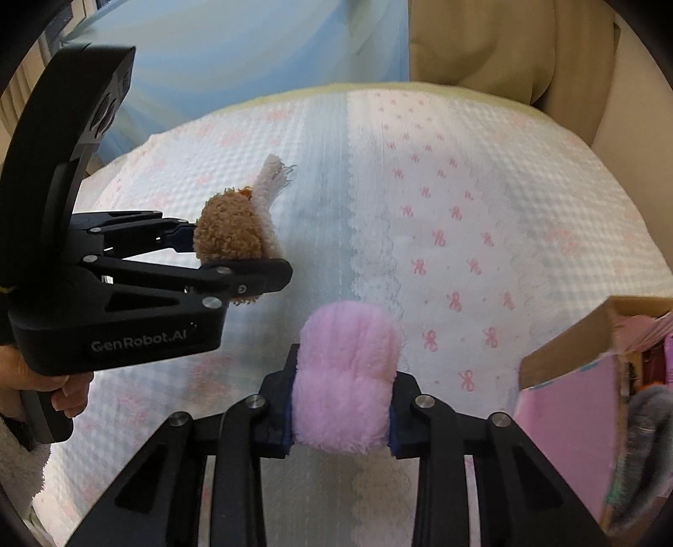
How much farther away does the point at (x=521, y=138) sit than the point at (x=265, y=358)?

about 11.4 centimetres

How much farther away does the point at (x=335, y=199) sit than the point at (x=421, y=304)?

about 6.5 centimetres

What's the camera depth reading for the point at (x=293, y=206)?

about 25.9 centimetres

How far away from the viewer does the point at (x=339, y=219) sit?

about 24.3 centimetres

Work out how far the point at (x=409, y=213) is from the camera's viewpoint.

about 23.6 centimetres

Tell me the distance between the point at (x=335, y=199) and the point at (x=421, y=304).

about 13.9 centimetres

